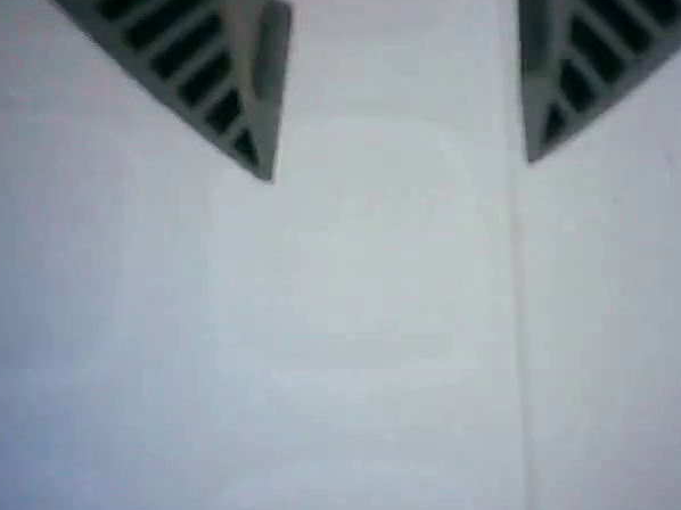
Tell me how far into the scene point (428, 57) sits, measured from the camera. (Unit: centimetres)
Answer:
21.5 cm
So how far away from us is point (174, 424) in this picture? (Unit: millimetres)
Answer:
251 mm
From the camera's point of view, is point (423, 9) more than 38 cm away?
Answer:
No
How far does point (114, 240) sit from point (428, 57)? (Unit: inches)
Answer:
6.3 in
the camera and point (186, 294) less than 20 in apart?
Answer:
Yes
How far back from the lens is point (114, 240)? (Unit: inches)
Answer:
9.3 in
